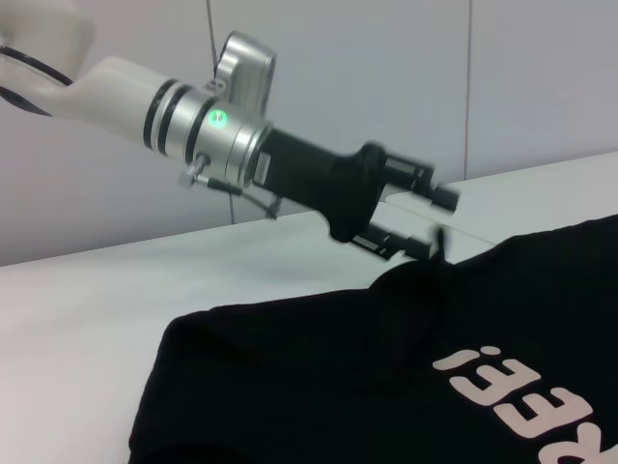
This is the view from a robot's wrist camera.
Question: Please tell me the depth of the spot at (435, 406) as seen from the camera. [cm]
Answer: The depth is 37.0 centimetres.

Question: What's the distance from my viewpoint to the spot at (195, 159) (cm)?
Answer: Somewhere near 48.4 centimetres.

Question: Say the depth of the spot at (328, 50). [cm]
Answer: The depth is 83.7 centimetres.

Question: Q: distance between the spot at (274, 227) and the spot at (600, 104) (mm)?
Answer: ~644 millimetres

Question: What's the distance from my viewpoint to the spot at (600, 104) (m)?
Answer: Around 1.029 metres.

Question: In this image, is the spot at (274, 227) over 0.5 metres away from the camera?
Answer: Yes

